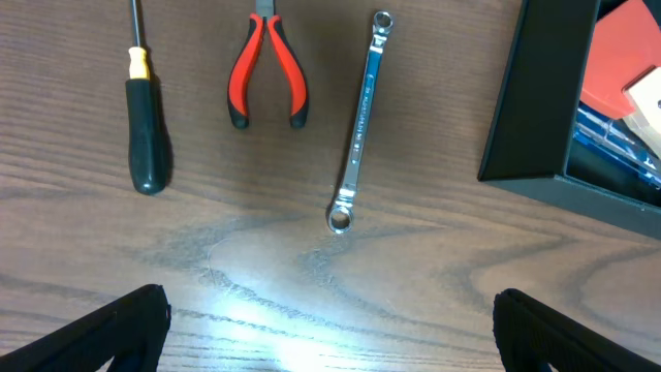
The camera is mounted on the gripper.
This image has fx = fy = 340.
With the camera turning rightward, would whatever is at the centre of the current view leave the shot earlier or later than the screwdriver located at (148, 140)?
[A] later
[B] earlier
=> A
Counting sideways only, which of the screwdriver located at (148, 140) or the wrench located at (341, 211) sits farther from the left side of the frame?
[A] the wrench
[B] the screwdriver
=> A
